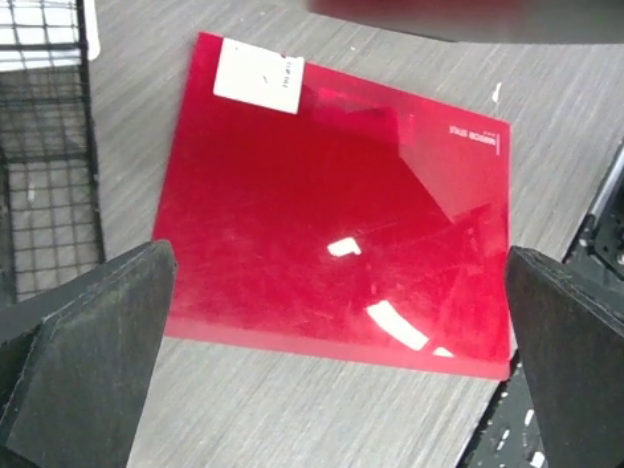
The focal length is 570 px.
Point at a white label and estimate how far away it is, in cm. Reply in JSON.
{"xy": [259, 76], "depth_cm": 49.3}
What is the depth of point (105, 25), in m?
0.467
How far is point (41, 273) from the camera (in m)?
0.386
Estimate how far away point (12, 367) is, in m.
0.078
